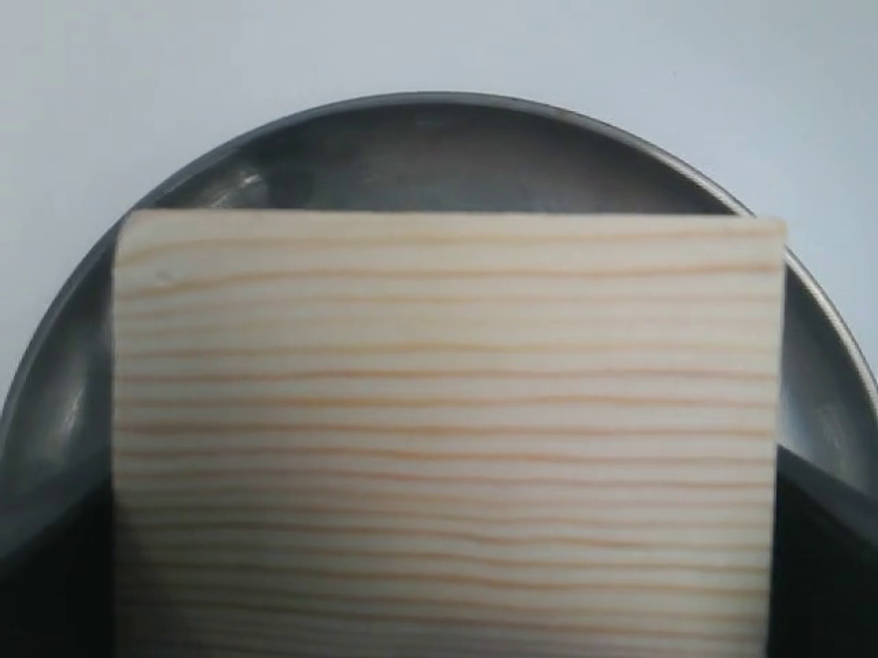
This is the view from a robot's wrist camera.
### How far is the plate at (410, 143) from where the picture was taken?
I'd say 20.5 centimeters.

### Measure the sideways offset of the cube at (445, 427) from the jaws.
Estimate: 0.1 centimeters left.

### Compute the x-y correction (end-effector frame, no approach) needed to point the gripper at the plate at (410, 143).
0.8 centimeters left and 4.7 centimeters up.

### Do the fingers need to come up or go down in the wrist cam's view to aim at the cube at (445, 427)?
Up.

